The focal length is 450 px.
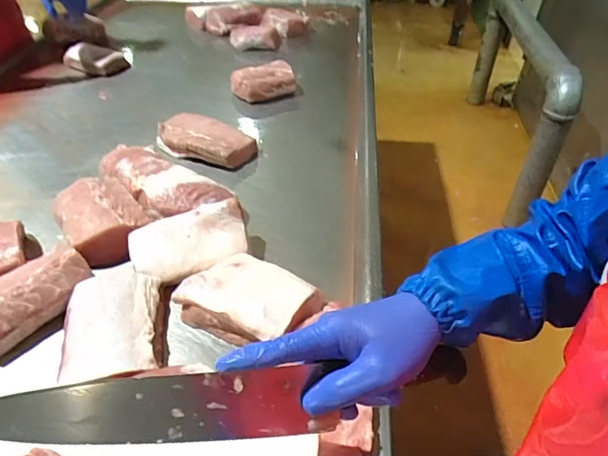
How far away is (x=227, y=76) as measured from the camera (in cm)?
131.2

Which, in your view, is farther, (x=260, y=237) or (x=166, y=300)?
(x=260, y=237)

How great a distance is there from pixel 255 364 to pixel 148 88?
118.1 centimetres

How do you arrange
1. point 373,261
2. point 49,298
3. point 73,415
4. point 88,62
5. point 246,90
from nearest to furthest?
1. point 73,415
2. point 49,298
3. point 373,261
4. point 246,90
5. point 88,62

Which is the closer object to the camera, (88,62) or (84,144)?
(84,144)

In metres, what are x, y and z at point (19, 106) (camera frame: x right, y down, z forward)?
(-0.747, -0.318, 1.176)

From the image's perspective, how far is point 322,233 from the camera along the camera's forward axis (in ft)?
2.646

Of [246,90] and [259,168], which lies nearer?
[259,168]

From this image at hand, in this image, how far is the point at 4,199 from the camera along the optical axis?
0.893 metres

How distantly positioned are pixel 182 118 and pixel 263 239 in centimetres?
40.6

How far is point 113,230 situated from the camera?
0.711m

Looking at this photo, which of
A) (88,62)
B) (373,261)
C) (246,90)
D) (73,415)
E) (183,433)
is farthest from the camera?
(88,62)

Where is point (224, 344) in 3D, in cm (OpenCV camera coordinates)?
(-11.2, 16.6, 63.6)

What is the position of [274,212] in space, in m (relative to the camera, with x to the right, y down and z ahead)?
(-0.057, -0.029, 0.859)

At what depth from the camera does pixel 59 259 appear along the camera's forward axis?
65.3 cm

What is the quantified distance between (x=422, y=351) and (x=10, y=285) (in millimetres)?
579

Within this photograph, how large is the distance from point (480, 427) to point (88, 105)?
4.009ft

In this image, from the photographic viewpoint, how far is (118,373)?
1.783 ft

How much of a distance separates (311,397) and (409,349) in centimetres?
7.9

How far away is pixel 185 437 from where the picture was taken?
0.295 meters

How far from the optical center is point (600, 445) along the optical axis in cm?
19.5

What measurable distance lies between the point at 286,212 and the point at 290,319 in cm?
28.8

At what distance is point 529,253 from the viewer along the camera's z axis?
352 mm
